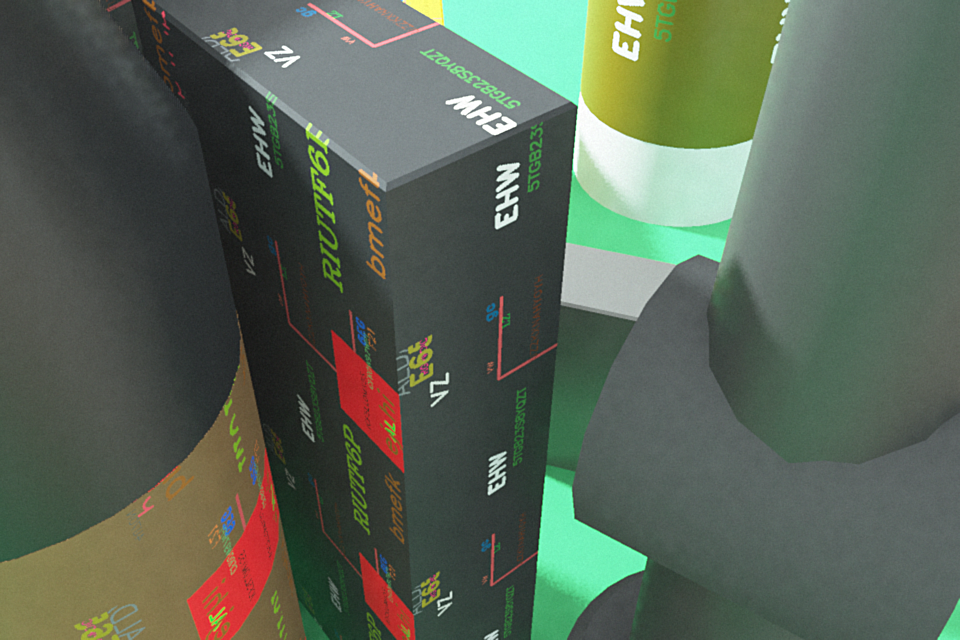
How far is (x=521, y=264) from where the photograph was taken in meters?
0.168

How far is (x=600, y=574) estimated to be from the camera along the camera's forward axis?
0.305 metres

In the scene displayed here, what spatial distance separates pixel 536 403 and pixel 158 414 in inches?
3.25

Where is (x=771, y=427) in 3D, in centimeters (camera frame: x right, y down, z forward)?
(4.6, 1.7, 15.5)

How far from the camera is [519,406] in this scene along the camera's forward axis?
193 millimetres

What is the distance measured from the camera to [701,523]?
0.540ft

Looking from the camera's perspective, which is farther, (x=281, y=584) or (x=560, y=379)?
(x=560, y=379)

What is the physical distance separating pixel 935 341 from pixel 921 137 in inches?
1.26

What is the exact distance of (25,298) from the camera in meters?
0.112

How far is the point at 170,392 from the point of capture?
0.449 feet

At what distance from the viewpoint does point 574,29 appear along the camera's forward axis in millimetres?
570

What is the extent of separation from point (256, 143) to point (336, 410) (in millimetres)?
56

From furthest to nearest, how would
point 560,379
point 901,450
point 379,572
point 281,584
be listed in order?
point 560,379 → point 379,572 → point 281,584 → point 901,450

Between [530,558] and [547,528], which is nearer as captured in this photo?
[530,558]

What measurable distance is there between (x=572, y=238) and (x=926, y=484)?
286 millimetres

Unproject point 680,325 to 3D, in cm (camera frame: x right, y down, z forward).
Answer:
(3.4, 0.1, 16.8)

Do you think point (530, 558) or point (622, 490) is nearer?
point (622, 490)

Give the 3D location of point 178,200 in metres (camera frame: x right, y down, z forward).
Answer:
(-0.039, -0.016, 0.129)

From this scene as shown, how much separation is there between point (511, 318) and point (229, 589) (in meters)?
0.068

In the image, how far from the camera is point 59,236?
0.114m

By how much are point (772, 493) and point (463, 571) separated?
83 mm

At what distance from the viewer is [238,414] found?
0.525 ft

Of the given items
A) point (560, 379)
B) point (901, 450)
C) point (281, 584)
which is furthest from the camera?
point (560, 379)
